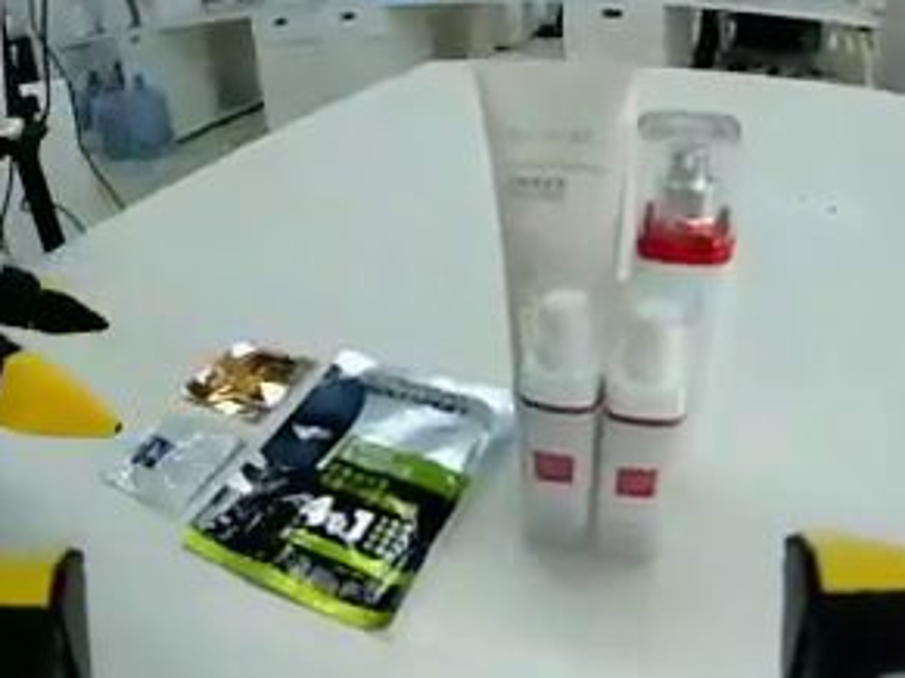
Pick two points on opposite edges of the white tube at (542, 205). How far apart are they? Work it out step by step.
Actual size ≈ 4.7 cm
Endpoints: (499, 211), (622, 195)
Size in the image = √((622 − 499)² + (211 − 195)²) = 124 px
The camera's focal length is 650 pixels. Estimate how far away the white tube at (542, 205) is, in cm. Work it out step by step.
Depth = focal length × actual size ÷ size in the image = 650 × 4.7 ÷ 124 = 24.6 cm
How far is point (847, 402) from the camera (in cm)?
30.0
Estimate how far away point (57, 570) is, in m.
0.083
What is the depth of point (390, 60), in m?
2.796
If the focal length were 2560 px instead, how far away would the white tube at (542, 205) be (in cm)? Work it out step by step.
Depth = focal length × actual size ÷ size in the image = 2560 × 4.7 ÷ 124 = 97.0 cm
